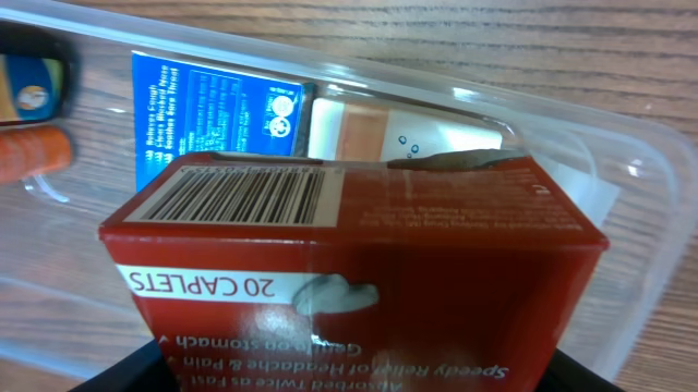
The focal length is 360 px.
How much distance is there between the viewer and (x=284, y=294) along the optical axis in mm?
55

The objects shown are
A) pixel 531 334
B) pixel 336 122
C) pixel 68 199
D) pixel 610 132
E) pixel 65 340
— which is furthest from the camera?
pixel 65 340

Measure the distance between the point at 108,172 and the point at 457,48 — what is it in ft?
0.726

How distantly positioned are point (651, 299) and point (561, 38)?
15.4 centimetres

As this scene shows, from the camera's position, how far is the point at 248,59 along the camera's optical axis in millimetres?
191

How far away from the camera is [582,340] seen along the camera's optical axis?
21.1 cm

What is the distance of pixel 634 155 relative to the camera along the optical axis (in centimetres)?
17.7

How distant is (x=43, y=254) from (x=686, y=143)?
15.74 inches

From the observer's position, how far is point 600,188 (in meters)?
0.184

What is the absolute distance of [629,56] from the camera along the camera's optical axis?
164 millimetres

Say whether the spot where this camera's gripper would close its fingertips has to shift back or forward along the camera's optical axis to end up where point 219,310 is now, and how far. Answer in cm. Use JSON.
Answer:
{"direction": "back", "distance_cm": 3.7}

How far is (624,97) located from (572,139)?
29mm

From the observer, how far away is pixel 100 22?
197mm

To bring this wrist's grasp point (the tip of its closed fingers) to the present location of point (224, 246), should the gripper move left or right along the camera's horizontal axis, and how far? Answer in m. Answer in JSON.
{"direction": "left", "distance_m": 0.018}

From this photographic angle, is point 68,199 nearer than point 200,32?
No

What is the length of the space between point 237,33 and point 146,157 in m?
0.080

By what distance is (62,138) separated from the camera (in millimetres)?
213

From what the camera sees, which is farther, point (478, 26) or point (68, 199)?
point (68, 199)

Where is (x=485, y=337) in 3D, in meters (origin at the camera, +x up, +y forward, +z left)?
(-0.023, 0.057, -0.023)

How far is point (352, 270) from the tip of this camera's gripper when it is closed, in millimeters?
49

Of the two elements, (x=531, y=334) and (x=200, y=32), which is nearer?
(x=531, y=334)

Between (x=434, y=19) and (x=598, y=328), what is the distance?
20.0cm

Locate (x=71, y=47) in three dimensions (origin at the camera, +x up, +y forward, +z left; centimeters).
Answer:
(8.5, 20.3, 15.9)

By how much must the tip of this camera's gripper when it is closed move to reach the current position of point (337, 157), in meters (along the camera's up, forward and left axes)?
(0.051, 0.060, 0.003)

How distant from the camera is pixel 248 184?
0.208 ft

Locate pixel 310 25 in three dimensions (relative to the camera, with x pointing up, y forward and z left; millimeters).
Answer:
(87, 181, 18)

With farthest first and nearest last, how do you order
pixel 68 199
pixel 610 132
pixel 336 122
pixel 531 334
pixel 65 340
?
pixel 65 340, pixel 68 199, pixel 610 132, pixel 336 122, pixel 531 334
